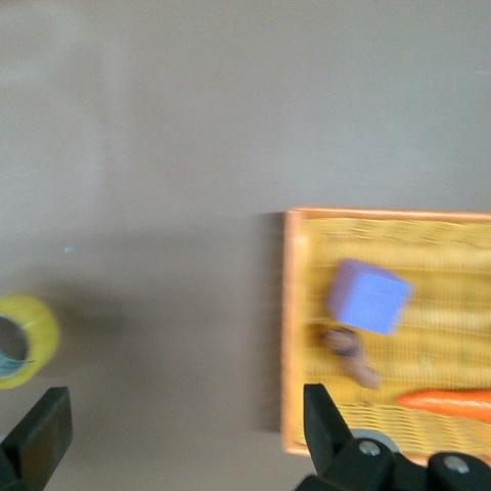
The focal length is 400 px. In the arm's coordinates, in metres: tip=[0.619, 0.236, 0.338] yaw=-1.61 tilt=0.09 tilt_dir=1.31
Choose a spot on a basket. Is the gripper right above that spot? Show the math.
Basket: at (469, 263)
Spot straight below the gripper: (226, 269)
Error right in the image ≈ 0.292 m
Error up in the image ≈ 0.007 m
Image right, in the arm's axes = (cos(yaw), sin(yaw)) = (cos(-1.61), sin(-1.61)) = (-0.039, -0.999)
Image up, in the arm's axes = (-sin(yaw), cos(yaw)) = (0.999, -0.039)
Move = error right × image right + error up × image up = 0.292 × (-0.039, -0.999) + 0.007 × (0.999, -0.039) = (-0.004, -0.292) m
New position = tip + move = (0.619, 0.236) + (-0.004, -0.292) = (0.615, -0.056) m
Length of the move = √((-0.004)² + (-0.292)²) = 0.292 m
Lined up (within 0.02 m)? 0.292 ≥ 0.02, so no
